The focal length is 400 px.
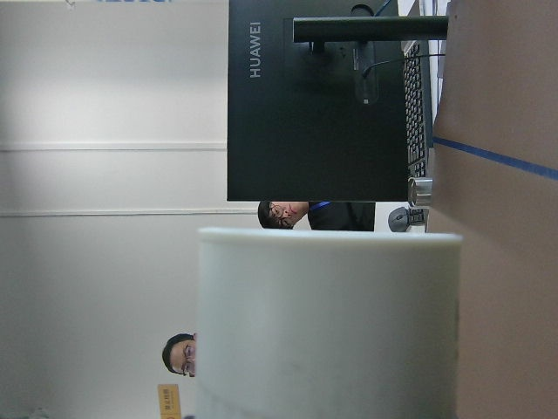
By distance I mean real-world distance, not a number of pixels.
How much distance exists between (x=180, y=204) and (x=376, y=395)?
268.4cm

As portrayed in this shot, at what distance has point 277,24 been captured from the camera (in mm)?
728

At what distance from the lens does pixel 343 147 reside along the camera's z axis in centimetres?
71.0

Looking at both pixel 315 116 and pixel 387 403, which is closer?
pixel 387 403

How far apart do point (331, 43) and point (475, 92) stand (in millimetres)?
291

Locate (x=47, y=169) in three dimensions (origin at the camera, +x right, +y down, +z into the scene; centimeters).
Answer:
(-150.7, -24.8, 260.9)

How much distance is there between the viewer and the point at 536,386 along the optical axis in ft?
1.39

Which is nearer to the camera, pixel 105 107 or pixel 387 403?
pixel 387 403

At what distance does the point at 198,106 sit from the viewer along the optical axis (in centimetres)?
254.5

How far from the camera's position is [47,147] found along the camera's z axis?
101.59 inches

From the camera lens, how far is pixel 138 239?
2.74m

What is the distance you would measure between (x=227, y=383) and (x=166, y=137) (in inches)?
103.61

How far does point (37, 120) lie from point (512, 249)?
110.45 inches

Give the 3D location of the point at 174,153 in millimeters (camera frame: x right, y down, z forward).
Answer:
(-682, -355, 2610)

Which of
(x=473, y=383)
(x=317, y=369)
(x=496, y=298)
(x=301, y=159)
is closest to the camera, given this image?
(x=317, y=369)

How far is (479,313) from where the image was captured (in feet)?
1.77

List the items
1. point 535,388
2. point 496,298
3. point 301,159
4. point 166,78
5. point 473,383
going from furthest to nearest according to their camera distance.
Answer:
point 166,78
point 301,159
point 473,383
point 496,298
point 535,388

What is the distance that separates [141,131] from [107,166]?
0.33 meters

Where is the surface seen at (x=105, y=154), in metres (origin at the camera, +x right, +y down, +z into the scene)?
(-1.128, -0.348, 2.599)

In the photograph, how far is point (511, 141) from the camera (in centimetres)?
46.5

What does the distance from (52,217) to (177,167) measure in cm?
91.0

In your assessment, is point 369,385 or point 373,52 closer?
point 369,385

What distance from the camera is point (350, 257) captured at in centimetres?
9.6
